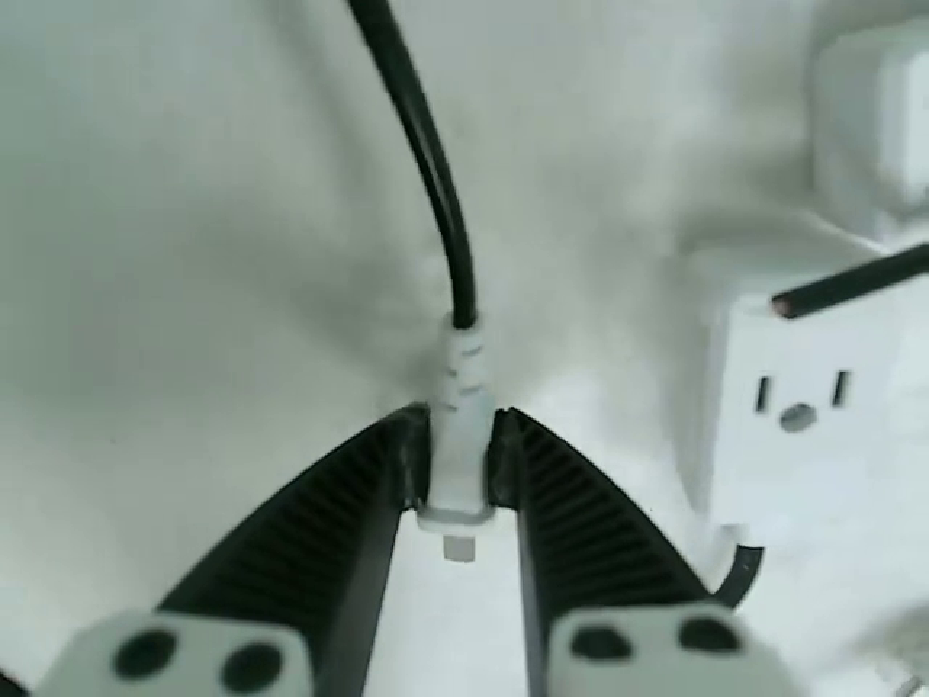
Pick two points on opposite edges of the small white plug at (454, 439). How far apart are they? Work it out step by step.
Physical size ≈ 1.1 cm
Edges: (431, 437), (489, 443)
Size in the image = √((489 - 431)² + (443 - 437)²) = 58 px
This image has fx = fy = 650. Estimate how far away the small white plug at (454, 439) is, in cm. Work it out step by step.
Distance = focal length · physical size / size in the image = 650 · 1.1 / 58 = 12.3 cm
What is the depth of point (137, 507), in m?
0.136
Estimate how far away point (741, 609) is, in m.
0.150
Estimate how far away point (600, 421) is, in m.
0.128
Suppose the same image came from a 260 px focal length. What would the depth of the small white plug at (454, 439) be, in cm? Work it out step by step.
Distance = focal length · physical size / size in the image = 260 · 1.1 / 58 = 4.9 cm
